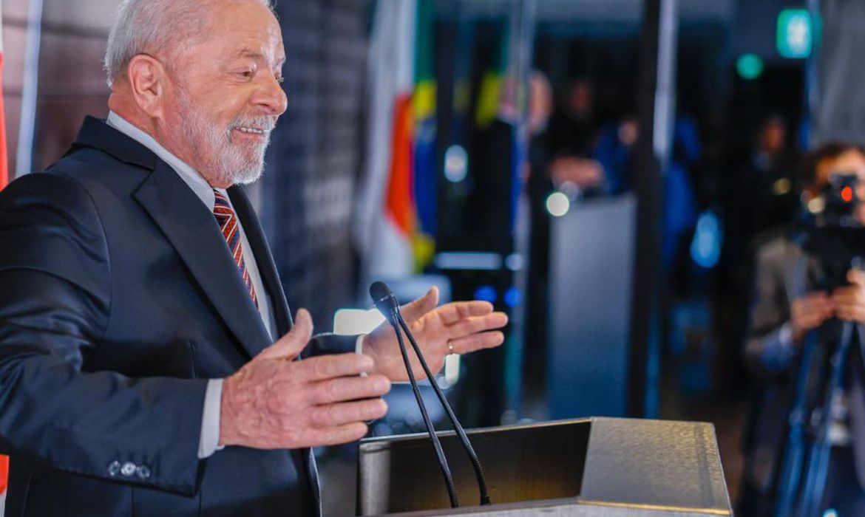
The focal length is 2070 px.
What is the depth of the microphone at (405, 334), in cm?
242.6
